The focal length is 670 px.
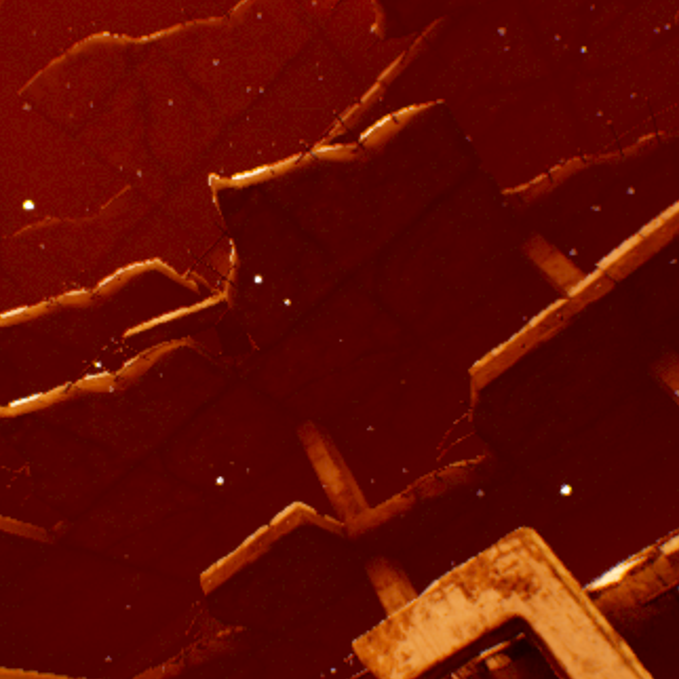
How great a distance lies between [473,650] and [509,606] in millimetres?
461

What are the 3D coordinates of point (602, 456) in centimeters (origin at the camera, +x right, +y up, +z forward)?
(406, -193, 1159)

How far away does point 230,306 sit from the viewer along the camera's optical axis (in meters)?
10.5

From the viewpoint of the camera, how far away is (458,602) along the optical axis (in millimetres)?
4788

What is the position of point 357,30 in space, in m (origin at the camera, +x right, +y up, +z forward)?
(0.21, 6.40, 14.89)

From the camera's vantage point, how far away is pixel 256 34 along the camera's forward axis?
45.8 feet

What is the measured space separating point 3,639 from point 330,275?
35.7 feet

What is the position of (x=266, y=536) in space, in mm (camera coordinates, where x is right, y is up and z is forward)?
(-1116, -2913, 9690)

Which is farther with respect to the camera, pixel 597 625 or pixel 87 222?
pixel 87 222

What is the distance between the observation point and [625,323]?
932 centimetres

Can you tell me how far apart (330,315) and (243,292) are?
5.46ft

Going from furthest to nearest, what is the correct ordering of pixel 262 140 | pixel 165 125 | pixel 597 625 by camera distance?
pixel 262 140 → pixel 165 125 → pixel 597 625

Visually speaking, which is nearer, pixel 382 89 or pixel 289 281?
pixel 289 281

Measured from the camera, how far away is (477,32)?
41.8 feet

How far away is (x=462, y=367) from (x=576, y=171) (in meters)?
4.08

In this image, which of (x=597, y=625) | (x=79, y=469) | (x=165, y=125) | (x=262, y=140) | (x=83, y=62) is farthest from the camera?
(x=262, y=140)

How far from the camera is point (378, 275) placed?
11.2 m

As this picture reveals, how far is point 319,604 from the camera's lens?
449 inches

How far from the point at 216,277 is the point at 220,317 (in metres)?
7.04

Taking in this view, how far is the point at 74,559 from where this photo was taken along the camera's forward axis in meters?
12.7

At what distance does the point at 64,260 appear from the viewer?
1510 cm

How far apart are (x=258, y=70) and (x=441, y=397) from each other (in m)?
7.79

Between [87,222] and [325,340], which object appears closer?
[325,340]
